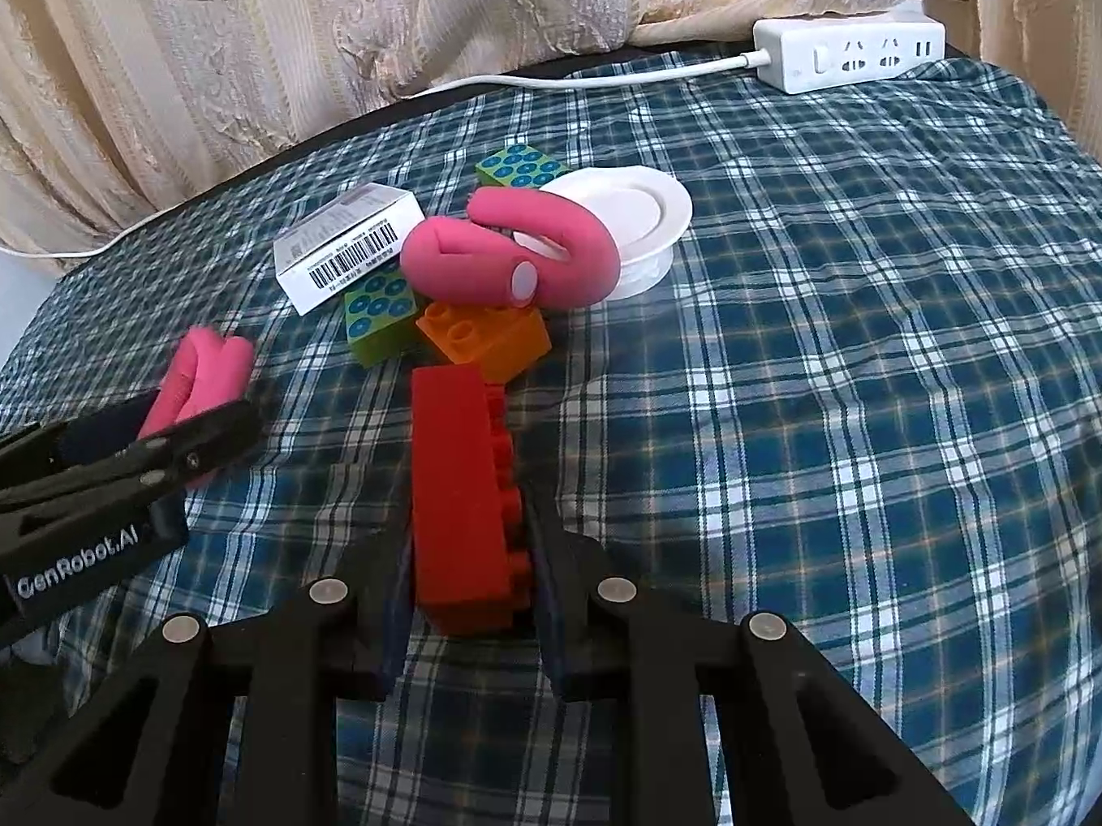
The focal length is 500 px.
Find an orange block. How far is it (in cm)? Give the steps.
Position in the image: (498, 338)
Edge pixels: (430, 341), (550, 347)
Apparent span = √((550 − 430)² + (347 − 341)²) = 120 px
Real span ≈ 3.9 cm
Depth = focal length × real span ÷ apparent span = 500 × 3.9 ÷ 120 = 16.2 cm
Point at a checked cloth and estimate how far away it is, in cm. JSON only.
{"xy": [854, 423], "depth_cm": 10.9}
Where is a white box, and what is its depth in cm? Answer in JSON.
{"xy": [350, 235], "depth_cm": 18.3}
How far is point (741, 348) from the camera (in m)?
0.139
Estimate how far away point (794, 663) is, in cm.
5.4
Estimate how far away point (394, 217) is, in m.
0.187
